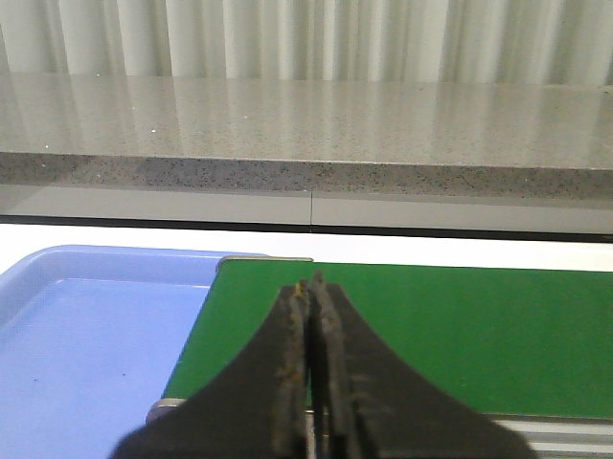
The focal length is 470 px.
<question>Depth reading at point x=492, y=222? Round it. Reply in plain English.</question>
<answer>Approximately 0.57m.</answer>
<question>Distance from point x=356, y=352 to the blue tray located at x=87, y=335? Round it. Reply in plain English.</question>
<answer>Close to 0.37m.</answer>
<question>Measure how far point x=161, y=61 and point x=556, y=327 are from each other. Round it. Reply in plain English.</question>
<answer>I get 0.94m.</answer>
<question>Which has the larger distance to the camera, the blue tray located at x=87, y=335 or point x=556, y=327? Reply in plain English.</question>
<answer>It would be the blue tray located at x=87, y=335.</answer>
